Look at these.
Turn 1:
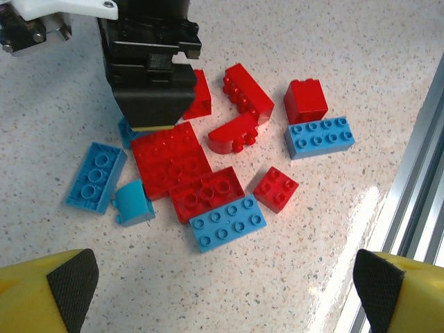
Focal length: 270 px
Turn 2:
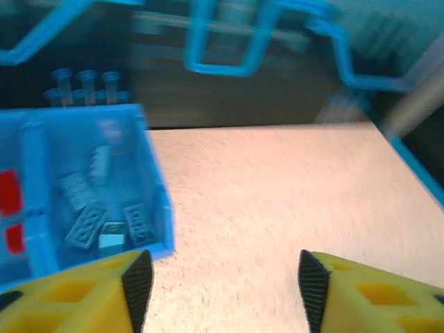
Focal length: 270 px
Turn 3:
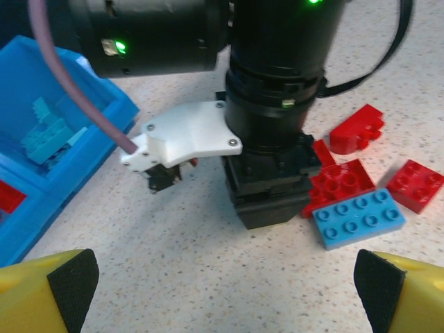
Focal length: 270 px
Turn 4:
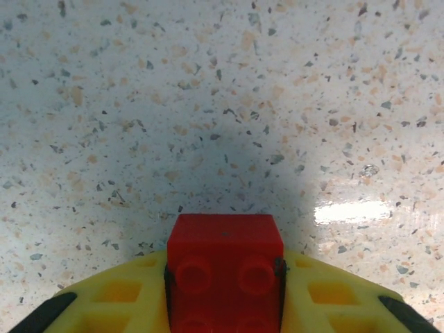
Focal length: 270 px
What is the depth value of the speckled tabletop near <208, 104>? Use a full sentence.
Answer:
From the look of it, the speckled tabletop near <208, 104> is 8.2cm from the camera.
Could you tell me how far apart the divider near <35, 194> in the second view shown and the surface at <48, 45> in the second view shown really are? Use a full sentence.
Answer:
The actual distance between the divider near <35, 194> in the second view shown and the surface at <48, 45> in the second view shown is close to 22.9cm.
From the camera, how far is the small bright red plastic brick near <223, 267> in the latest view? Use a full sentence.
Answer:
From the lens, the small bright red plastic brick near <223, 267> in the latest view is about 7.3cm away.
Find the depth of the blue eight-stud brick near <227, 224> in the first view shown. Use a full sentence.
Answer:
The blue eight-stud brick near <227, 224> in the first view shown is at a depth of 24.0cm.
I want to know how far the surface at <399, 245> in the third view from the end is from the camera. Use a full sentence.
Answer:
The surface at <399, 245> in the third view from the end has a depth from the camera of 55.7cm.
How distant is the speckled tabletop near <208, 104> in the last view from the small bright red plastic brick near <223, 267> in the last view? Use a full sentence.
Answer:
The Euclidean distance from the small bright red plastic brick near <223, 267> in the last view to the speckled tabletop near <208, 104> in the last view measures 4.7cm.
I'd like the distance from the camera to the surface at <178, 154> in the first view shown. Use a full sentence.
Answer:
Along the camera's viewing axis, the surface at <178, 154> in the first view shown is 26.4cm out.
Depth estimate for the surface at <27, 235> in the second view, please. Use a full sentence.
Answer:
The range from the camera to the surface at <27, 235> in the second view is 28.5cm.
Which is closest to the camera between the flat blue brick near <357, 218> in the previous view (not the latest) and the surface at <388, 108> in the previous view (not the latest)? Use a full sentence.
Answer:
In the comparison between the flat blue brick near <357, 218> in the previous view (not the latest) and the surface at <388, 108> in the previous view (not the latest), the closer to the camera is the flat blue brick near <357, 218> in the previous view (not the latest).
